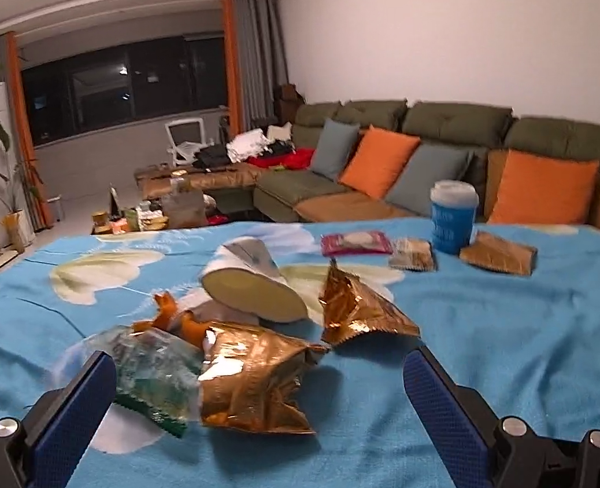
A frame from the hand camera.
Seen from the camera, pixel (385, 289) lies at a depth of 0.337 meters.
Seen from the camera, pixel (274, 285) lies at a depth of 0.282 meters.
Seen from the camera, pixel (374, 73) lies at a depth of 2.506 meters.
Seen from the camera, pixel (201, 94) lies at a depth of 4.469 meters.
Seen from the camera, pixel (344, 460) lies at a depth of 0.167 meters.
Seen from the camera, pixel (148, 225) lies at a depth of 1.188 meters.
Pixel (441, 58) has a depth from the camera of 1.864 meters.
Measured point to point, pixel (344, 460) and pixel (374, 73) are 2.805 meters apart.
